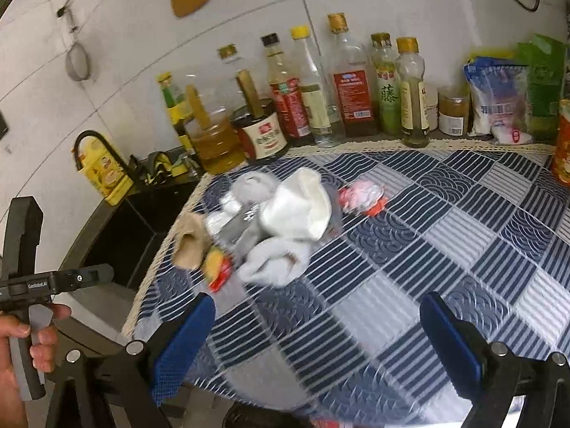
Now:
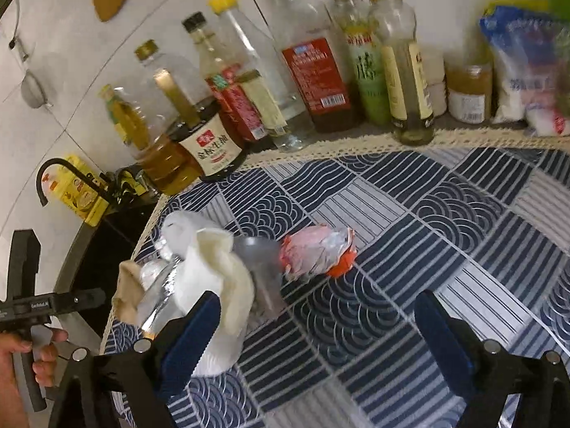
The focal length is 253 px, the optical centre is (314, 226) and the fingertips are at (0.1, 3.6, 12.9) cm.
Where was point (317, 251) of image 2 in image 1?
[366, 193]
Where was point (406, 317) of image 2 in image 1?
[420, 235]
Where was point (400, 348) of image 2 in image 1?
[420, 250]
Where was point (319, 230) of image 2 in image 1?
[366, 182]
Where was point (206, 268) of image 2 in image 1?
[298, 197]
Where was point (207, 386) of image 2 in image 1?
[275, 297]
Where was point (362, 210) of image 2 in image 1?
[384, 181]
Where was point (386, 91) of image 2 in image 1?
[400, 111]
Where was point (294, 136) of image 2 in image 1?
[327, 138]
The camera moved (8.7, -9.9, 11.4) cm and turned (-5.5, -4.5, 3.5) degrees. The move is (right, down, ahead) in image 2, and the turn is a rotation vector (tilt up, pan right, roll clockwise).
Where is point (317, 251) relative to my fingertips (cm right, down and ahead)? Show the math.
Match in image 1: (366, 193)
Lens distortion: small
Corrected for the turn = (366, 193) rotated by (5.5, 4.5, -3.5) degrees = (385, 163)
Shift in y = 163 - 251 = -88 px
Pixels from centre = 163 - 226 = -63 px
Depth = (focal length · move down - pixels from centre · move ahead) / shift = (253 · (-9.9) - (-63) · 11.4) / (-88) = (-2504.7 - (-718.2)) / (-88) = -1786.5 / (-88) = 20.3 cm
Right of the camera = (x - centre x) · depth / focal length = (317 - 314) · 20.3 / 253 = 0.2 cm
Down from the camera = (y - centre y) · depth / focal length = (251 - 226) · 20.3 / 253 = 2.0 cm
From the fingertips = (right, down, depth) - fingertips = (0.2, 2.0, 20.3) - (0.1, 3.6, 12.9) = (0.1, -1.6, 7.4) cm
Would closing now pinch that exact spot? no
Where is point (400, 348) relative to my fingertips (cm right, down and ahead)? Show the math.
Match in image 1: (420, 250)
Lens distortion: too large to triangulate
Estimated depth ≈ 16.9 cm
Right of the camera ≈ 6.6 cm
Down from the camera ≈ 9.3 cm
From the fingertips = (right, down, depth) - fingertips = (6.6, 9.3, 16.9) - (0.1, 3.6, 12.9) = (6.5, 5.7, 4.0) cm
Would closing now pinch that exact spot? no
